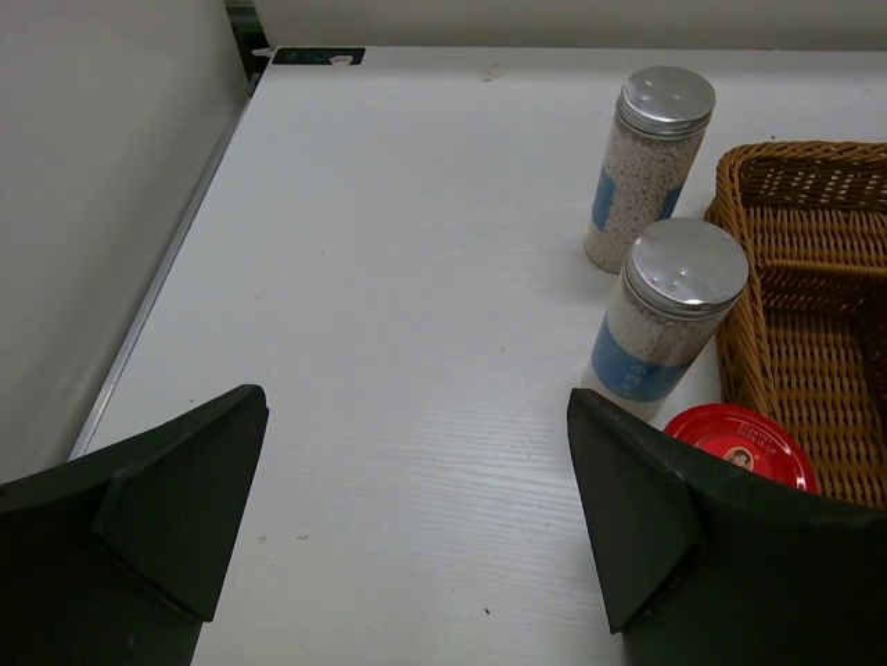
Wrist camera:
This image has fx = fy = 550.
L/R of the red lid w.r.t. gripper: right
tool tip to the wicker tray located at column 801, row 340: 37.4 cm
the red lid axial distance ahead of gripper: 3.8 cm
